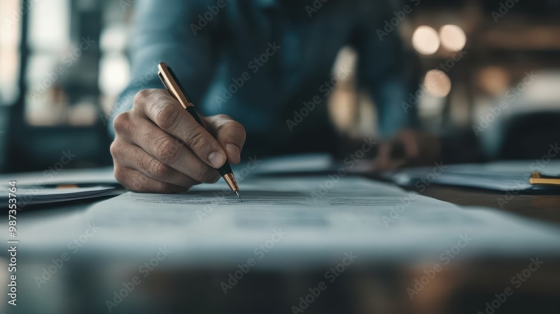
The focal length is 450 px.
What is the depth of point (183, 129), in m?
0.340
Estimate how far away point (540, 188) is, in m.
0.344
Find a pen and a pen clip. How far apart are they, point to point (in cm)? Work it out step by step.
Pen: at (190, 108), depth ≈ 36.2 cm
Pen clip: at (173, 85), depth ≈ 36.8 cm
Difference across the image ≈ 2.5 cm
Depth difference = 36.8 − 36.2 = 0.6 cm
Distance = √(difference across the image² + depth difference²) = √(2.5² + 0.6²) = 2.6 cm
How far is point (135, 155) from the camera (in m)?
0.377
